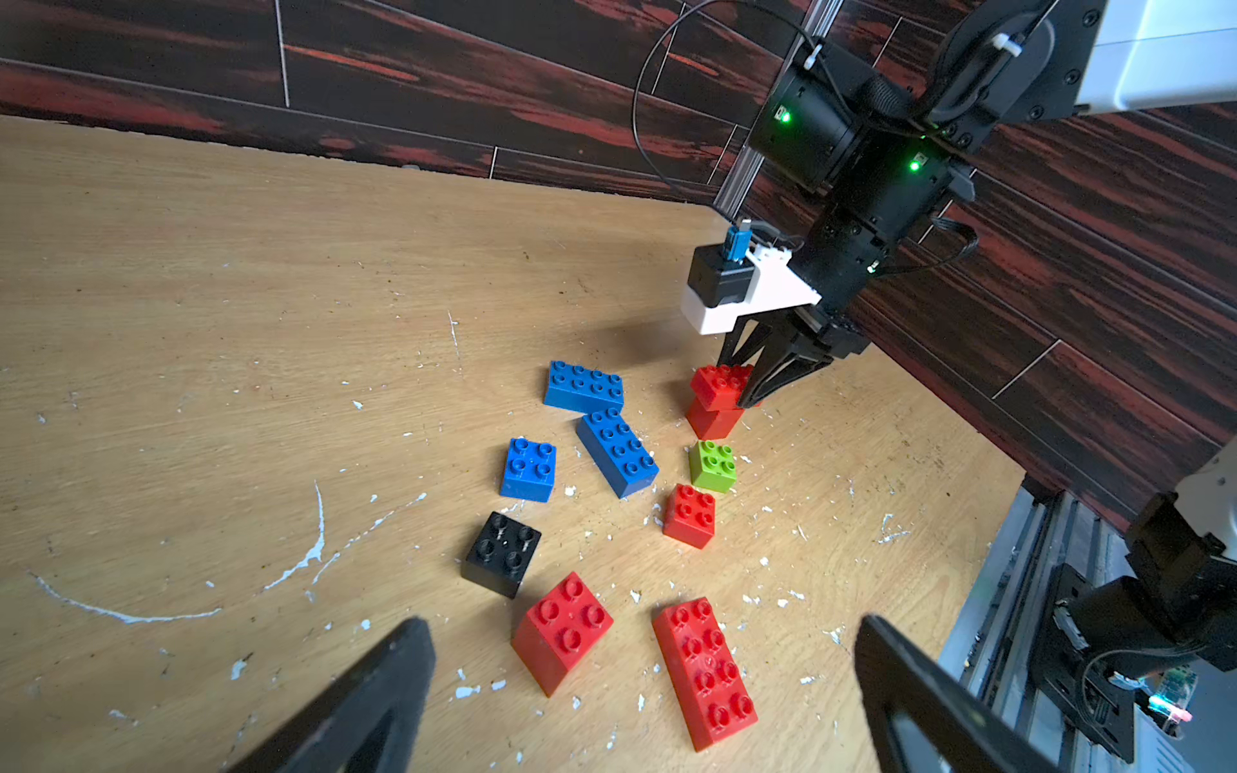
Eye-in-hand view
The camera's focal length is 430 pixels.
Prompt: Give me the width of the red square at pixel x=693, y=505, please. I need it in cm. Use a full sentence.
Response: The width across the red square at pixel x=693, y=505 works out to 3.2 cm.

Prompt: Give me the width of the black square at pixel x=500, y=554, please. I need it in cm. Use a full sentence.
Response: The width across the black square at pixel x=500, y=554 works out to 3.1 cm.

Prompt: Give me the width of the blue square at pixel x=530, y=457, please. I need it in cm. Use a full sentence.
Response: The width across the blue square at pixel x=530, y=457 works out to 3.0 cm.

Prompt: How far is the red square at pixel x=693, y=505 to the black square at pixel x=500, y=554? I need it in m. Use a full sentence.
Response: The direct distance between the red square at pixel x=693, y=505 and the black square at pixel x=500, y=554 works out to 0.138 m.

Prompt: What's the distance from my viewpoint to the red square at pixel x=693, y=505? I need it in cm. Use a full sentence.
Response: From the lens, the red square at pixel x=693, y=505 is about 30.8 cm away.

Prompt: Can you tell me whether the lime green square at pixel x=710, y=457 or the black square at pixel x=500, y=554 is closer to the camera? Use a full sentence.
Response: Between the lime green square at pixel x=710, y=457 and the black square at pixel x=500, y=554, the one more in the foreground is the black square.

